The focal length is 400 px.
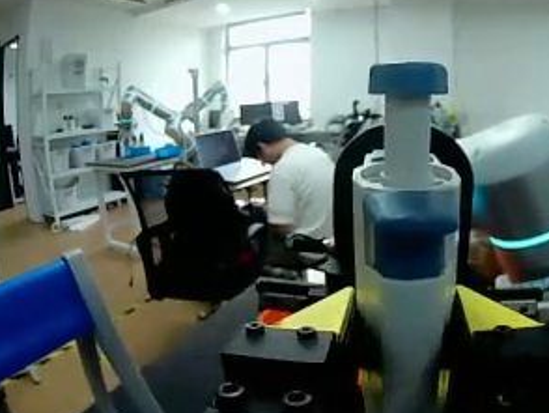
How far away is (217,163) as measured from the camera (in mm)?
2409

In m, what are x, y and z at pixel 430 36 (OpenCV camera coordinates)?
(1.965, -2.222, 4.534)

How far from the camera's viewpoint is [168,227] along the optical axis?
1587 millimetres

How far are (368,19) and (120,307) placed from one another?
462.3cm

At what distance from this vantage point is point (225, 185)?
1.509 metres

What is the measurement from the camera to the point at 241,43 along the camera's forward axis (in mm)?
5855

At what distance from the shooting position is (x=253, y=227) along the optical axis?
5.591 feet

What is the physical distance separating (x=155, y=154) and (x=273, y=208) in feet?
6.310

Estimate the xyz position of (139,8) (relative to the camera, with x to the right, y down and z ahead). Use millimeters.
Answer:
(-2028, -2503, 4738)

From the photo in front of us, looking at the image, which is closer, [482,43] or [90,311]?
[90,311]

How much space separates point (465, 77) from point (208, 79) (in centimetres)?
398.9

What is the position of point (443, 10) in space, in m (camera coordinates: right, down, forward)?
(2.103, -2.560, 4.357)

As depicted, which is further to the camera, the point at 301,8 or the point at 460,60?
the point at 301,8

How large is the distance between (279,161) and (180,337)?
1.096 meters

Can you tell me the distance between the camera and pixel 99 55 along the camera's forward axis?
4.513 meters

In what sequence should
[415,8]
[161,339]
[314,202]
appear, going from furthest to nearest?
1. [415,8]
2. [161,339]
3. [314,202]

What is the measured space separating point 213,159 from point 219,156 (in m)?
0.054

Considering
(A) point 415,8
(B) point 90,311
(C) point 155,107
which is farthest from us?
(A) point 415,8

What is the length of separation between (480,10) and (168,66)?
4.521m

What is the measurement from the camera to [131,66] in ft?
16.374

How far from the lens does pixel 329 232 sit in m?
1.907

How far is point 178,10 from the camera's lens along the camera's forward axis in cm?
493.2

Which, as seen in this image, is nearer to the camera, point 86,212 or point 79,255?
point 79,255
